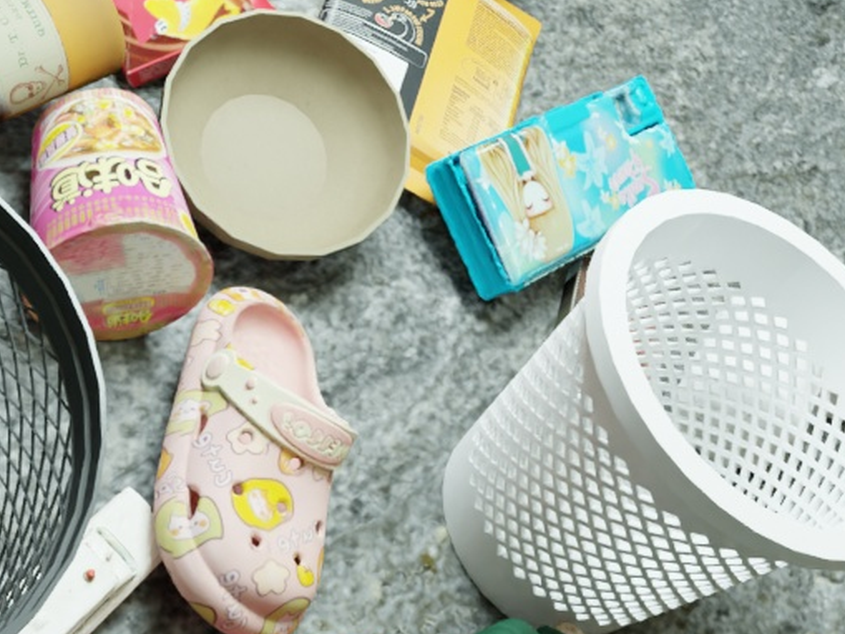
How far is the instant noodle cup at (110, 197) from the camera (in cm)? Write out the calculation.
Edge pixels: (64, 95), (155, 330)
Physical size ≈ 13.4 cm
Apparent size = sqrt((155 - 64)^2 + (330 - 95)^2) = 252 px
Focal length ≈ 1520 px
Depth = focal length * physical size / apparent size = 1520 * 13.4 / 252 = 80.8 cm
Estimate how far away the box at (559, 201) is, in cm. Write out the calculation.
Edge pixels: (452, 237), (674, 136)
Physical size ≈ 15.9 cm
Apparent size = sqrt((674 - 452)^2 + (237 - 136)^2) = 244 px
Depth = focal length * physical size / apparent size = 1520 * 15.9 / 244 = 99.0 cm
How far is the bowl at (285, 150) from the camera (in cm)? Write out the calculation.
Edge pixels: (280, 11), (280, 260)
Physical size ≈ 14.7 cm
Apparent size = 260 - 11 = 249 px
Depth = focal length * physical size / apparent size = 1520 * 14.7 / 249 = 89.7 cm
